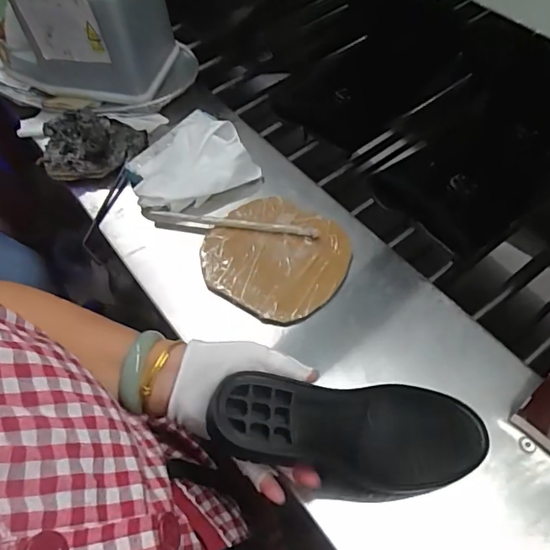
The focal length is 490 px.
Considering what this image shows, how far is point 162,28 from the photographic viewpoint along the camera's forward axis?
0.727 metres

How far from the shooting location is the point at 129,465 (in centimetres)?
29.9

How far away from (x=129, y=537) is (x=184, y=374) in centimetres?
13.6

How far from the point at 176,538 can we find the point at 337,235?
341 millimetres

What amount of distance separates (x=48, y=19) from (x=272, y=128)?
31.4 cm

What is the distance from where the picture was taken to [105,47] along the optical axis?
614 millimetres

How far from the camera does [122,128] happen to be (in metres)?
0.644

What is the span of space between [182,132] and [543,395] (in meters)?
0.491

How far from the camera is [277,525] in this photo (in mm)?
535

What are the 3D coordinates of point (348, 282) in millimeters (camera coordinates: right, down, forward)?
(77, 7, 514)

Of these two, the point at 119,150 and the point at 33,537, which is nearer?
the point at 33,537

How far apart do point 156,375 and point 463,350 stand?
29.0cm

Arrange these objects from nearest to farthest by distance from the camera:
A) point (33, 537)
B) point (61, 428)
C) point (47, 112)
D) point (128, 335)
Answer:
point (33, 537) → point (61, 428) → point (128, 335) → point (47, 112)

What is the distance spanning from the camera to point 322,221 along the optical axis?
55.6cm

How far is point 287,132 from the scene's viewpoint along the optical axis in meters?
0.710

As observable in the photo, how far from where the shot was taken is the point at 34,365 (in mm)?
283

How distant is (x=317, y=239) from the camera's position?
53.8cm

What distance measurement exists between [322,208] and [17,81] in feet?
1.696

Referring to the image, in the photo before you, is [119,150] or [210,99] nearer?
[119,150]

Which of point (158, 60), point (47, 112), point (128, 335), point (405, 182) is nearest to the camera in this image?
point (128, 335)

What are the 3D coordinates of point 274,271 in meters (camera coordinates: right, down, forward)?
(0.000, -0.004, 0.526)

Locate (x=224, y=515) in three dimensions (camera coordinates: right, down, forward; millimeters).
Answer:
(-48, 225, 458)

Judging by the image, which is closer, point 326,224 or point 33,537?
point 33,537
